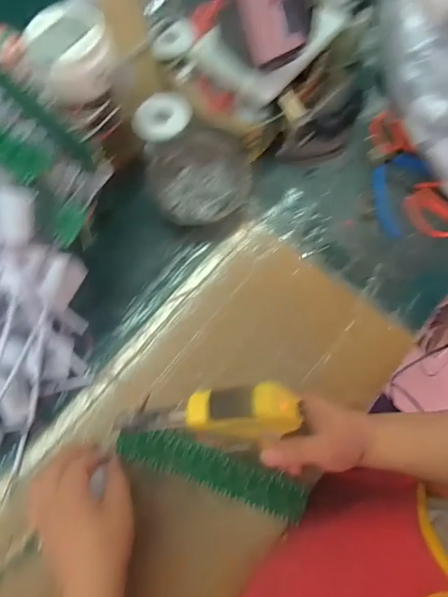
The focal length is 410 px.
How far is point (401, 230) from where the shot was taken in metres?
0.518

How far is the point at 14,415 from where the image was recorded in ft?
1.425

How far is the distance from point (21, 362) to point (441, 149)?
0.531 metres

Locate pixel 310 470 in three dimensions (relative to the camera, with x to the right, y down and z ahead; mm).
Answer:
(88, 175, 417)

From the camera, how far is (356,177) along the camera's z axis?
548mm

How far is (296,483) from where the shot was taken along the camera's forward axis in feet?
1.366

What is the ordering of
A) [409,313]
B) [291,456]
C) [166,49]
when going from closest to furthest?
1. [291,456]
2. [409,313]
3. [166,49]

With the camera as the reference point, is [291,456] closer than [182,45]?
Yes

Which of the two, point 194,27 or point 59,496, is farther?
point 194,27

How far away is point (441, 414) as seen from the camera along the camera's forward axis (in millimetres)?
402

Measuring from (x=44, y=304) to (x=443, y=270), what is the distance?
46.8 centimetres

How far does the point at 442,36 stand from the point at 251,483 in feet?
1.747

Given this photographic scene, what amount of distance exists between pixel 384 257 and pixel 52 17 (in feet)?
1.481

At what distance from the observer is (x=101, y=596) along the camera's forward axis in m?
0.350

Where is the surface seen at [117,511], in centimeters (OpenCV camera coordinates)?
(-9.7, 19.3, 37.6)

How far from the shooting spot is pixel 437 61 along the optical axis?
47.9 centimetres

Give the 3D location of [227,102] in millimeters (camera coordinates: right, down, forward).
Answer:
(5, -256, 526)

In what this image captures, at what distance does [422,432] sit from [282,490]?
0.150m

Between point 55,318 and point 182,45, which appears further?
point 182,45

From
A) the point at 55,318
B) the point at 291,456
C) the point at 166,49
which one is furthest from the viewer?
the point at 166,49

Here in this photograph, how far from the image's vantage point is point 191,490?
43.8cm

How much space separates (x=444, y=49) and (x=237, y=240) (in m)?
0.330

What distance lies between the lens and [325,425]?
382 mm
